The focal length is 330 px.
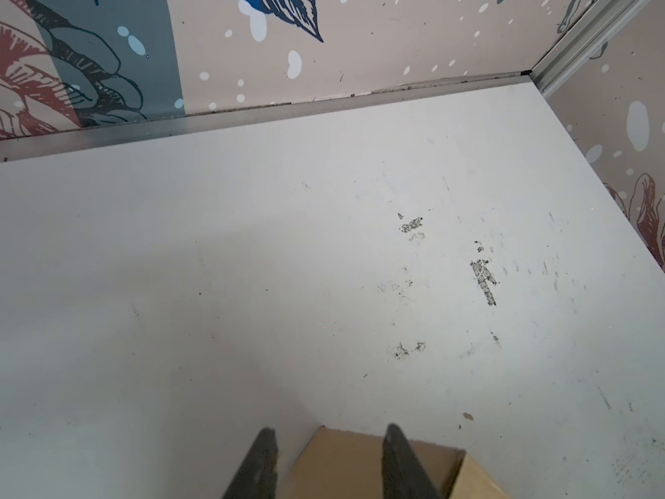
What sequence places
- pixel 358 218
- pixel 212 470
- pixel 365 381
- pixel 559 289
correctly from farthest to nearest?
1. pixel 559 289
2. pixel 358 218
3. pixel 365 381
4. pixel 212 470

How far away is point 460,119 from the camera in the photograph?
0.433 meters

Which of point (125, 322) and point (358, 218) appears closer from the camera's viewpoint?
point (125, 322)

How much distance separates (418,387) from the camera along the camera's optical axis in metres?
0.282

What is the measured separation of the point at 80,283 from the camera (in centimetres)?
23.2

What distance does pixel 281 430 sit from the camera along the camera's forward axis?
0.238 metres

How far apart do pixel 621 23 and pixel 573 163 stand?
0.641 feet

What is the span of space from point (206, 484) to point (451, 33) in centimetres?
49.1

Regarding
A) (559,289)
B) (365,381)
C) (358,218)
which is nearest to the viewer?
(365,381)

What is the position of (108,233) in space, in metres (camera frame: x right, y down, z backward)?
(-0.168, -0.011, -0.250)

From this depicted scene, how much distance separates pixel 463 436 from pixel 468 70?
1.479 ft

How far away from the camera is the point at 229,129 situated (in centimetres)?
31.8

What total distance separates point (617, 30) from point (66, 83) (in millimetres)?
676

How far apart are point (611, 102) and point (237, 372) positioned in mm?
627

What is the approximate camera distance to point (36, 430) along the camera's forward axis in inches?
7.76

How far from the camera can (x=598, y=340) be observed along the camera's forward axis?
36.5 centimetres

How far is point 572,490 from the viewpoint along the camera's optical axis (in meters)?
0.291

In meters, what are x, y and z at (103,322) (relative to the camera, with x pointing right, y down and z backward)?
(-0.157, 0.047, -0.228)

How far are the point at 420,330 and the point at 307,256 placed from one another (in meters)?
0.119

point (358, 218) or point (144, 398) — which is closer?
point (144, 398)

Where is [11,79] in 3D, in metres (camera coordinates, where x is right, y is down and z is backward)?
(-0.236, -0.117, -0.243)

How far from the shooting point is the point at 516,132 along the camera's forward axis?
0.460 meters
